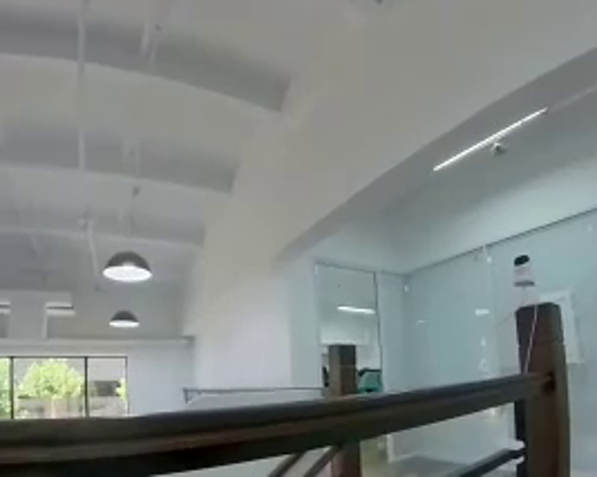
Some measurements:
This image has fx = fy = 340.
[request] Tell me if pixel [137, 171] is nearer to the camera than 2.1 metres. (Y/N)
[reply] N
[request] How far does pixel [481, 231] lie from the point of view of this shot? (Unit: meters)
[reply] 3.31 metres
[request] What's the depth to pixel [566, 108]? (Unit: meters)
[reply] 2.73 metres
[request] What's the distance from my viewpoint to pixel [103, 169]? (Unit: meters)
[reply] 3.85 metres
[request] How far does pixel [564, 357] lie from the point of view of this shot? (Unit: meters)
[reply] 0.99 metres
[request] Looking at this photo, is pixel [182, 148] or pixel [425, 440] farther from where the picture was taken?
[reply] pixel [182, 148]
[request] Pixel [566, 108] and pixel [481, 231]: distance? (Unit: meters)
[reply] 1.50 metres
